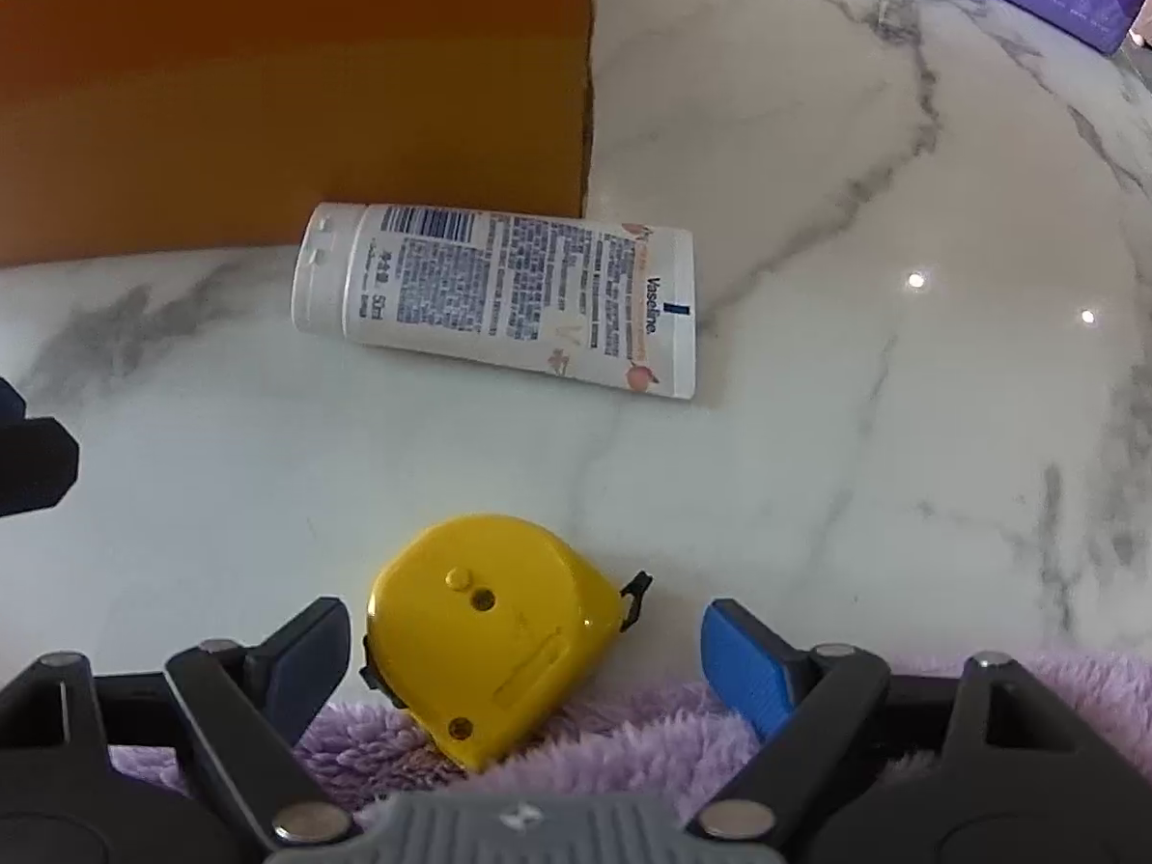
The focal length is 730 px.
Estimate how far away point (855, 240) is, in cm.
22.4
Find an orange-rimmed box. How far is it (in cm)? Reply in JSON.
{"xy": [80, 71], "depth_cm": 14.8}
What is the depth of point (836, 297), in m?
0.21
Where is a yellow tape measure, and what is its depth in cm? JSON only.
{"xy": [488, 616], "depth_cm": 15.1}
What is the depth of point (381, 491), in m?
0.19
